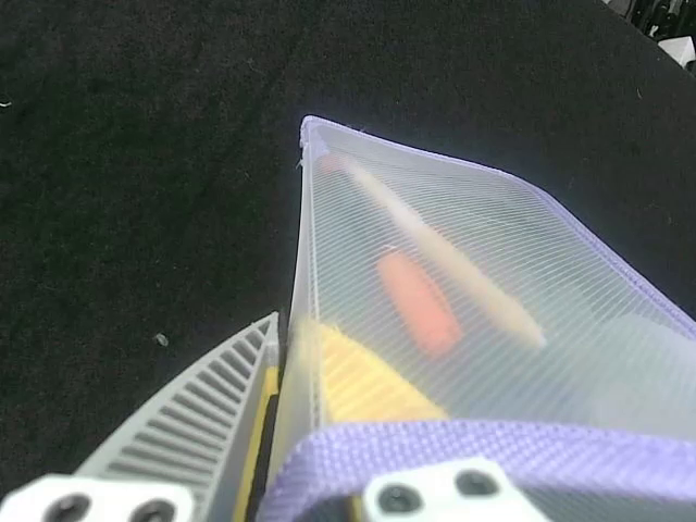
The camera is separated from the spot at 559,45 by thirty-two centimetres.
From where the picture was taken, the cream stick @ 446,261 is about twenty-five centimetres away.
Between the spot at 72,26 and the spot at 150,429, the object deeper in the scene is the spot at 72,26.
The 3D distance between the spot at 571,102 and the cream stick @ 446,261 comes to fifteen centimetres.
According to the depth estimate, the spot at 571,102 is thirty-one centimetres from the camera.
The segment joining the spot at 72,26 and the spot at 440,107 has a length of nineteen centimetres.
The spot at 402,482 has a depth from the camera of seven centimetres.
